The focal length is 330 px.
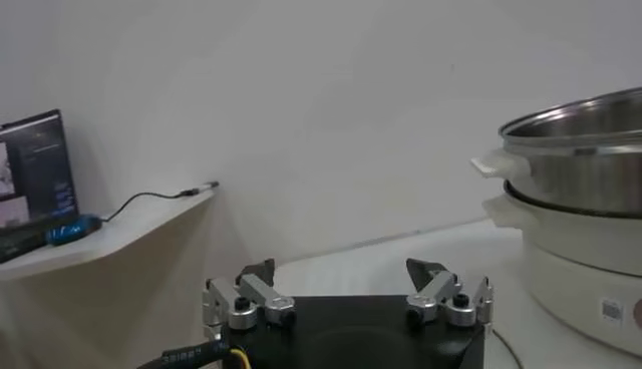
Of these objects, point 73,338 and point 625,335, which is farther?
point 73,338

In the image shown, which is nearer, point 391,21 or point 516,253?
point 516,253

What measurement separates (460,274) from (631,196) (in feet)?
0.967

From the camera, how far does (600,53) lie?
615 millimetres

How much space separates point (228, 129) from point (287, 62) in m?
0.197

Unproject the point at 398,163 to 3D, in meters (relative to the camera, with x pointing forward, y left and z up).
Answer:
(0.714, -0.167, 0.056)

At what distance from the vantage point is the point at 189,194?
0.710 m

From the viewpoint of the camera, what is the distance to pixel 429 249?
64.8 cm

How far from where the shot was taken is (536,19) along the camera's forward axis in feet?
2.036

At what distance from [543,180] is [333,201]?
0.461m

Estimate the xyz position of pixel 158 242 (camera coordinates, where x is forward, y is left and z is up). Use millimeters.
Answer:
(822, 405, -130)

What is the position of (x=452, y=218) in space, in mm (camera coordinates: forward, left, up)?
(724, -289, -62)

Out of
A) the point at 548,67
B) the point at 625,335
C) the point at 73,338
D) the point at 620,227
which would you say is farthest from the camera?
the point at 73,338

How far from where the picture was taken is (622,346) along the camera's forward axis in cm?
30.8

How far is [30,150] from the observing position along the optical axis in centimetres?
76.6

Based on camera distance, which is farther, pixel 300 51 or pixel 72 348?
pixel 72 348

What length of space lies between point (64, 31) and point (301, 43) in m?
0.545

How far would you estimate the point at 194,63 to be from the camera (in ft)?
2.369

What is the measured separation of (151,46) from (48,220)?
46.1cm

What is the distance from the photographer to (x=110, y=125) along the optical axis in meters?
0.779

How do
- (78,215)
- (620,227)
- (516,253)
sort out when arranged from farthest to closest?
(78,215) > (516,253) > (620,227)

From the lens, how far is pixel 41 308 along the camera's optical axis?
90.8 cm

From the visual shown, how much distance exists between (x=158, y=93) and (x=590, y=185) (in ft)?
2.588
